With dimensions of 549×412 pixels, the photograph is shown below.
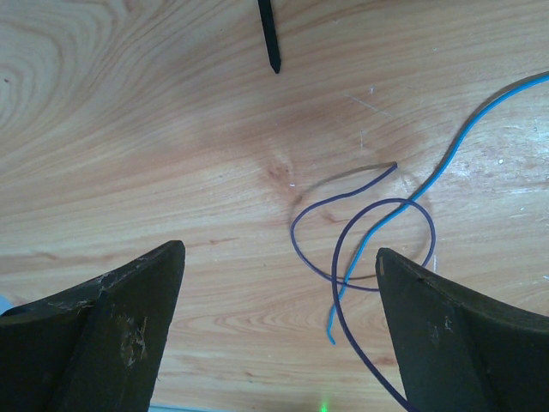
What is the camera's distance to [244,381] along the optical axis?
12.79 inches

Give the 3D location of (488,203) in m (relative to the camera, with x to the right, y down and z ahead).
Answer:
(0.096, -0.002, 0.153)

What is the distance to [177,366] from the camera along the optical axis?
1.110 feet

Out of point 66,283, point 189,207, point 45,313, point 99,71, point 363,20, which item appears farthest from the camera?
point 66,283

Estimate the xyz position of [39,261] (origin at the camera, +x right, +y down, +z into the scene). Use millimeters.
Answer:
(-197, 43, 271)

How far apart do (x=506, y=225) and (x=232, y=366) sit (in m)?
0.256

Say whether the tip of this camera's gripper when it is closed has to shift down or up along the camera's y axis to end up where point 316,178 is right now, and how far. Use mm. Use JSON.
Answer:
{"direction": "up", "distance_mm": 34}

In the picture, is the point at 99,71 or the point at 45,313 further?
the point at 99,71

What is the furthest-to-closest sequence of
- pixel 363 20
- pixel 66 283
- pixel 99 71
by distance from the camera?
pixel 66 283, pixel 99 71, pixel 363 20

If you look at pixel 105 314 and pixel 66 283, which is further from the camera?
pixel 66 283

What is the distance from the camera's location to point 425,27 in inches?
4.59

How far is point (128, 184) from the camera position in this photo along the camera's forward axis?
195 millimetres

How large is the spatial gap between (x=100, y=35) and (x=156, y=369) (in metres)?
0.139

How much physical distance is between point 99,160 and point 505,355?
200 millimetres

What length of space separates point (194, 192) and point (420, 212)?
0.393 ft

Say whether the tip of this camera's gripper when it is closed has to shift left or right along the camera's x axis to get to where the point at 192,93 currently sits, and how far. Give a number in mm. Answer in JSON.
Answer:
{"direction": "left", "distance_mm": 39}

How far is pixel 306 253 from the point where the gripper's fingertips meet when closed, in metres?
0.052

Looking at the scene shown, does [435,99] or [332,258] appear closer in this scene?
[435,99]

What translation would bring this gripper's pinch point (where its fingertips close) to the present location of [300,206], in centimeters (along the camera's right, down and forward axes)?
(1.2, -2.0, 2.8)

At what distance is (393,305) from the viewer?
12.5 centimetres

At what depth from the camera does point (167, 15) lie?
13.3 cm

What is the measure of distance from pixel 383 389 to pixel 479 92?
24.6 cm

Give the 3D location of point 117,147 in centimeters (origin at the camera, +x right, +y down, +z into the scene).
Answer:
(-8.7, -3.3, 17.9)

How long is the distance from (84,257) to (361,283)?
0.204m

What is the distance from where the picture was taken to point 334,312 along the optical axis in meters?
0.227

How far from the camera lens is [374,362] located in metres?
0.254

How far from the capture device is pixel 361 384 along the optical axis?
27.9 centimetres
